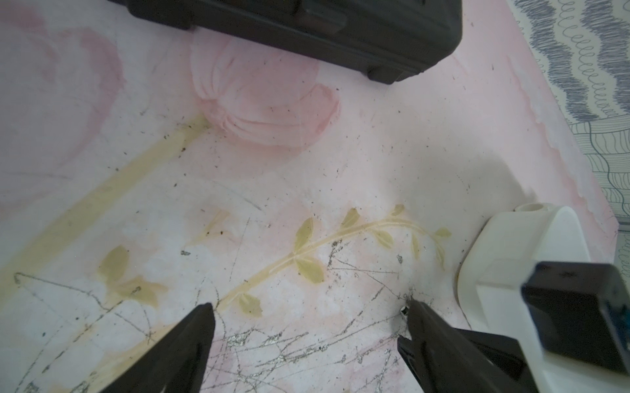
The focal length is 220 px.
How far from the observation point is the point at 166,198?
0.431 ft

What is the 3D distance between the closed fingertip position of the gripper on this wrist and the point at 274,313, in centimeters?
7.7

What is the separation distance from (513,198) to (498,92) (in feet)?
0.469

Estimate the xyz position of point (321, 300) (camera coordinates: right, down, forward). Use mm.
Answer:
(8, 81, 177)

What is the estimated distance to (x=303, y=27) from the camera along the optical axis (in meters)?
0.130

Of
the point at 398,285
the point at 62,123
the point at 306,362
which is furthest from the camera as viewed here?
the point at 398,285

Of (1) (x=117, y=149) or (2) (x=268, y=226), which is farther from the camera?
(2) (x=268, y=226)

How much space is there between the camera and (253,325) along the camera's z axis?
15.3 cm

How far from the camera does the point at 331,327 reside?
18.1 centimetres

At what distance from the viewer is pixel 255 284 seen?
6.06 inches

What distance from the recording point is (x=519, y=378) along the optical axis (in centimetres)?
13.9

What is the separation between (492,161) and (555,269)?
9.48 inches

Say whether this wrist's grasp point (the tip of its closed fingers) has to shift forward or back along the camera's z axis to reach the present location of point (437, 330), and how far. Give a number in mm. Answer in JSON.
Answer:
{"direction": "back", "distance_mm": 19}

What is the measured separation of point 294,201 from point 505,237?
24.0 centimetres

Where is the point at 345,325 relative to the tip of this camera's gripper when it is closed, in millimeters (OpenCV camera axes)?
(29, 55, 92)

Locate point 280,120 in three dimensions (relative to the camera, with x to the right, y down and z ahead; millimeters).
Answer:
(-23, -49, 164)

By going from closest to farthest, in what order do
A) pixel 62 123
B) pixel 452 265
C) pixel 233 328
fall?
pixel 62 123, pixel 233 328, pixel 452 265

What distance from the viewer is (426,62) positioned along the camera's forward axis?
0.171m

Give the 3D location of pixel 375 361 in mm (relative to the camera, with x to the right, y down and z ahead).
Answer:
(58, 145, 201)

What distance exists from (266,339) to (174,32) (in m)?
0.197

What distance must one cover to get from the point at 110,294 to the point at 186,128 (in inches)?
3.77

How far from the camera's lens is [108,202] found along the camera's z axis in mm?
120

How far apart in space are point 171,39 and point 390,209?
0.675ft

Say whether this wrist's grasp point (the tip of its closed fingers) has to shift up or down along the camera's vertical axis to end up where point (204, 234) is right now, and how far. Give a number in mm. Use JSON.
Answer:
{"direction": "up", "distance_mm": 25}

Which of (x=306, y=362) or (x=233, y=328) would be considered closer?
(x=233, y=328)

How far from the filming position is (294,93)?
169 mm

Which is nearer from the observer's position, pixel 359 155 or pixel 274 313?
pixel 274 313
